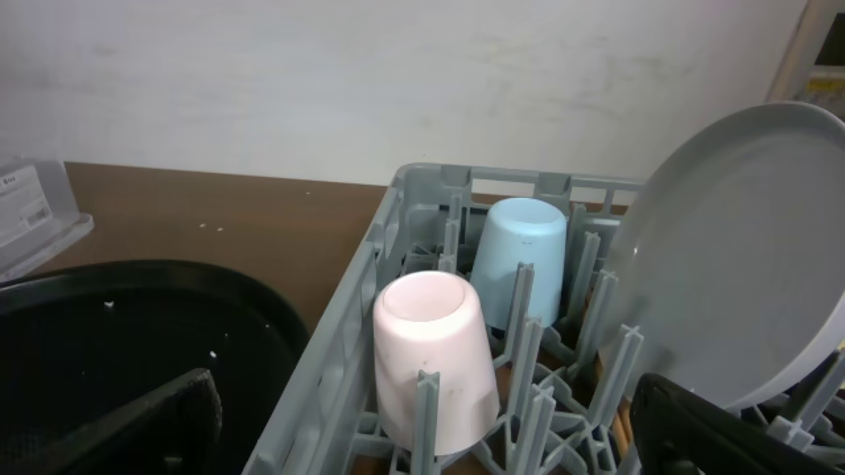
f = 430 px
Q1. How far left/right must the TCP travel to sit in line with the blue cup located at <523, 232>?
A1. 7.3cm to the right, approximately.

Q2. On which side, left or right, of the fingers is the grey plate located at <738, 264>?
A2. Confirmed: right.

Q3. Say how far the tool tip is from the pink cup located at <433, 356>.
A3. roughly 12.2cm

Q4. How far ahead of your fingertips is the grey plate located at <738, 264>, counting only the way the gripper faces?
A4. Approx. 14.3cm.

